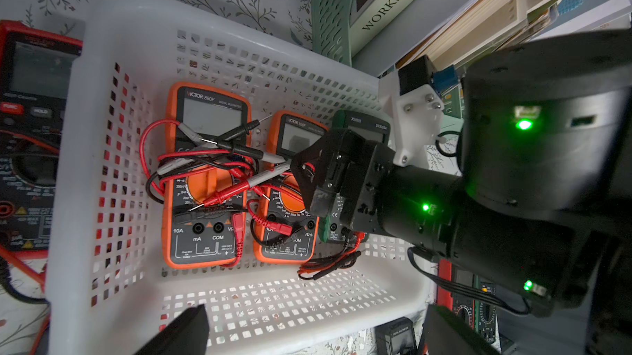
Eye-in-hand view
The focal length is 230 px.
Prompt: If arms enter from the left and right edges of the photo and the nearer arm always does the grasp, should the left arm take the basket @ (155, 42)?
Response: Yes

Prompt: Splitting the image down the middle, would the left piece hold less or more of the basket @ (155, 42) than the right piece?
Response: More

